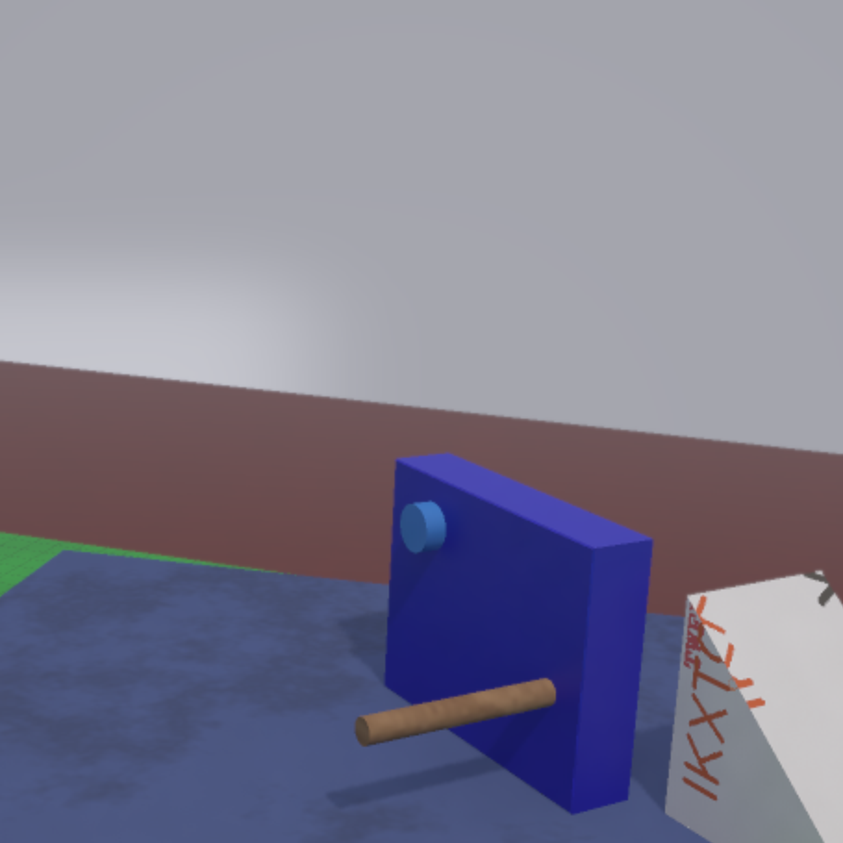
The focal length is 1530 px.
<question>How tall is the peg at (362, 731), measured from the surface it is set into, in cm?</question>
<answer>6.1</answer>
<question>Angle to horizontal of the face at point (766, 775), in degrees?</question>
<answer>90</answer>
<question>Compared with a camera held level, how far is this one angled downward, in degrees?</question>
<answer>13</answer>
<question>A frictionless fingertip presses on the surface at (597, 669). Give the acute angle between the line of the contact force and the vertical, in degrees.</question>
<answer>90</answer>
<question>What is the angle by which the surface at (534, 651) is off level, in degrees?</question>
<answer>90</answer>
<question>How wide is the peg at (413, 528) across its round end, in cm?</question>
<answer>1.5</answer>
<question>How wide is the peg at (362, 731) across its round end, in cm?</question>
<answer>0.8</answer>
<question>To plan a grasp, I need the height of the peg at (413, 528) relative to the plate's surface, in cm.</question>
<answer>0.7</answer>
